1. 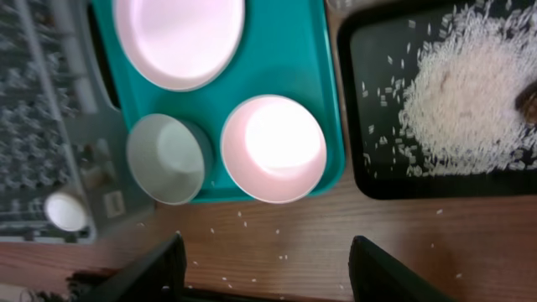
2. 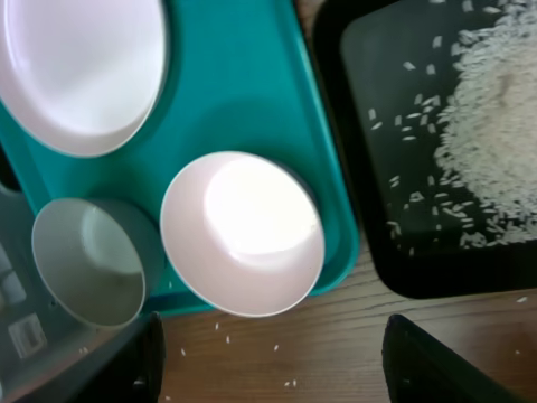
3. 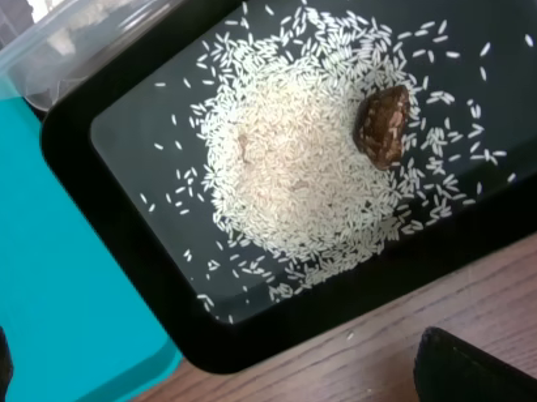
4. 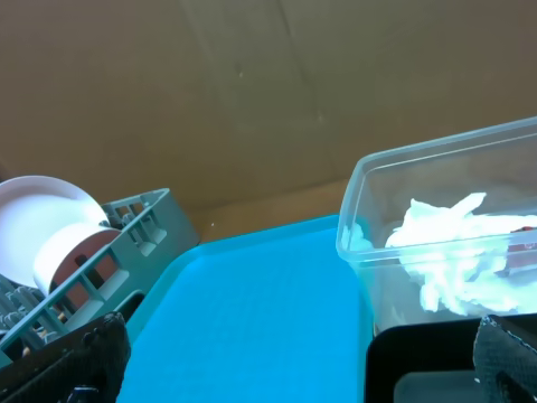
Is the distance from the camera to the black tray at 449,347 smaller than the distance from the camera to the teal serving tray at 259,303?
yes

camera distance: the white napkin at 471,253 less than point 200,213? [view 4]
yes

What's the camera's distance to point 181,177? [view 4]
around 75.1 cm

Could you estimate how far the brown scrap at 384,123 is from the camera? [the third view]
around 23.0 cm

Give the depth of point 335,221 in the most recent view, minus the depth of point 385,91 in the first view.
20.6 cm

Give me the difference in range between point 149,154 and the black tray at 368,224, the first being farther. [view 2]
around 6.9 cm

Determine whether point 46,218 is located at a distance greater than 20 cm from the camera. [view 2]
yes

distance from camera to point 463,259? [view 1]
around 29.9 cm

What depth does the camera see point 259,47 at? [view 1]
around 32.1 cm

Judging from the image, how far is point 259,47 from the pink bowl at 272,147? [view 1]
around 12.0 cm

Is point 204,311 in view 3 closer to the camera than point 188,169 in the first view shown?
yes

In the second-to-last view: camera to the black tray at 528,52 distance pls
around 23.4 cm

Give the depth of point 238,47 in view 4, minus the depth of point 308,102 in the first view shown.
26.4 cm

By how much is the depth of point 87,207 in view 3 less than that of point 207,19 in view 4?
33.5 cm

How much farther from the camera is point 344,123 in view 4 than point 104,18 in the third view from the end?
30.6 cm

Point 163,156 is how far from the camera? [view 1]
around 40.1 cm

